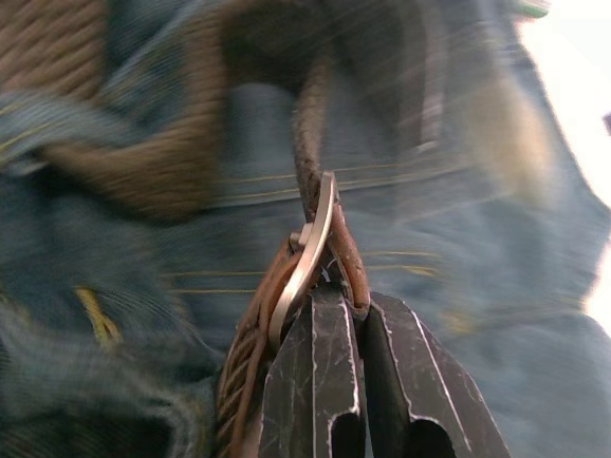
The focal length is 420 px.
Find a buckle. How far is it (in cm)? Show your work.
Pixel: (308, 242)
Edges: (270, 342), (333, 173)
Apparent span = √((333 − 270)² + (342 − 173)²) = 180 px
Real span ≈ 4.0 cm
Distance = focal length × real span / apparent span = 420 × 4.0 / 180 = 9.3 cm
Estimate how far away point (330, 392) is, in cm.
6.1
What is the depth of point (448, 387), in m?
0.07
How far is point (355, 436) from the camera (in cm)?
6.1
